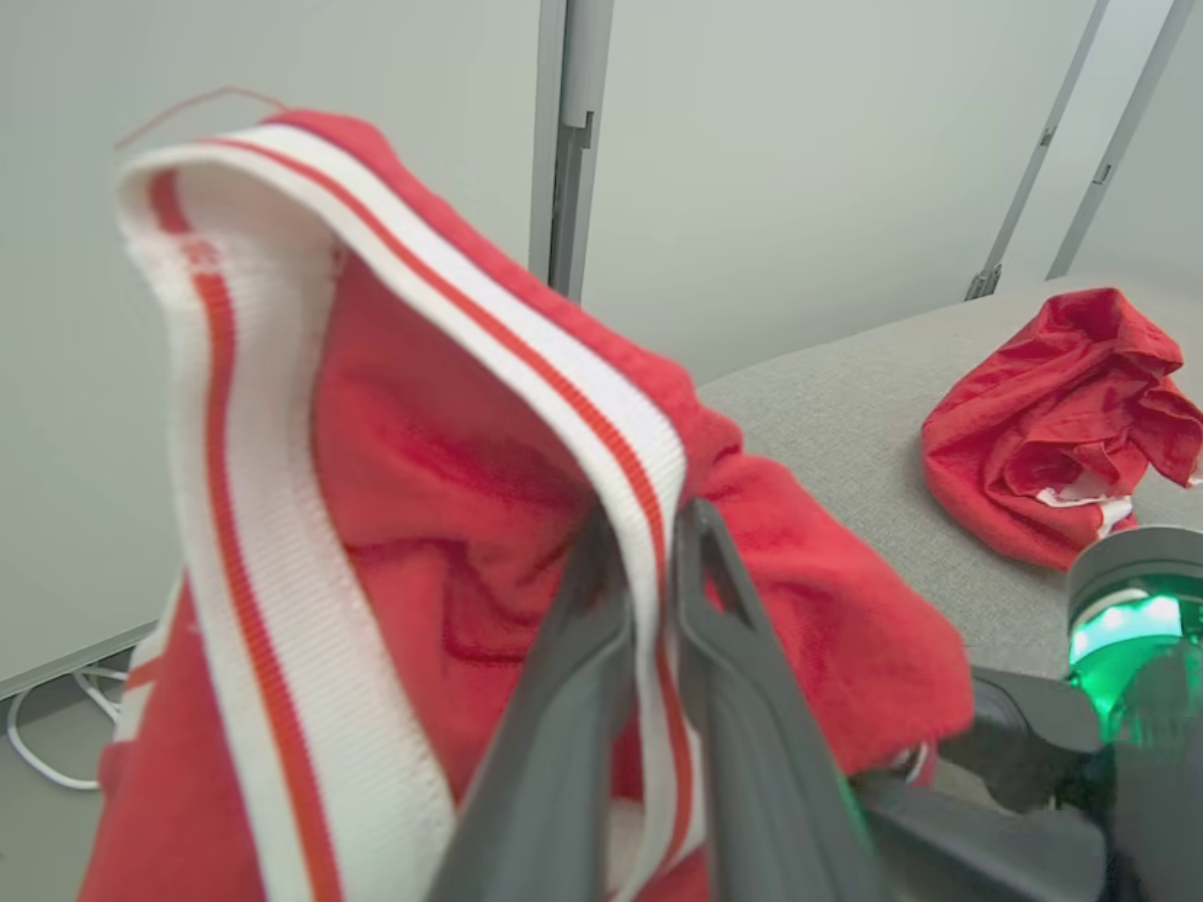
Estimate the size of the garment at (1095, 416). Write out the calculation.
True size ≈ 16.1 cm
Edge pixels: (970, 529), (1175, 344)
Apparent size = √((1175 - 970)² + (529 - 344)²) = 276 px
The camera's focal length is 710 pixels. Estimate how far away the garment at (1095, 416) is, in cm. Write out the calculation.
Depth = focal length × true size / apparent size = 710 × 16.1 / 276 = 41.4 cm
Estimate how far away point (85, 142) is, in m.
0.438
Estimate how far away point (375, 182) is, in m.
0.093
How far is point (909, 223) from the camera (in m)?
1.199
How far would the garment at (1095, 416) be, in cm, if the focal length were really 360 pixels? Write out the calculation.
Depth = focal length × true size / apparent size = 360 × 16.1 / 276 = 21.0 cm
